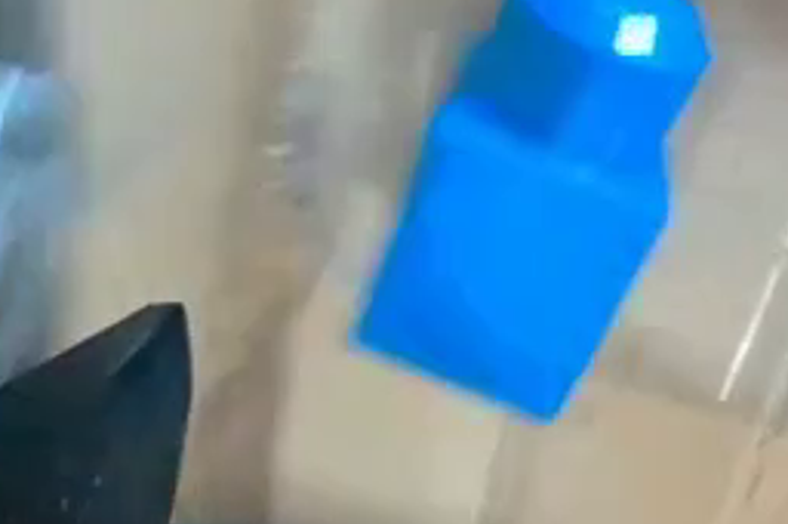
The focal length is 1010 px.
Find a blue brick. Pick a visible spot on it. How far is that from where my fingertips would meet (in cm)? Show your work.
Where the fingertips would meet: at (539, 358), depth ≈ 10.9 cm
Blue brick: at (537, 223), depth ≈ 12.8 cm
Forward = object depth − fingertip depth = 12.8 − 10.9 = 1.9 cm
Right of the fingertips ≈ 0.1 cm
Down from the fingertips ≈ -1.4 cm
Total distance = √(forward² + right² + down²) = √(1.9² + 0.1² + (-1.4)²) = 2.4 cm
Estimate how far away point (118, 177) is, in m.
0.18
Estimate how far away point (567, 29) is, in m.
0.12
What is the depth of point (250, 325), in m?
0.19
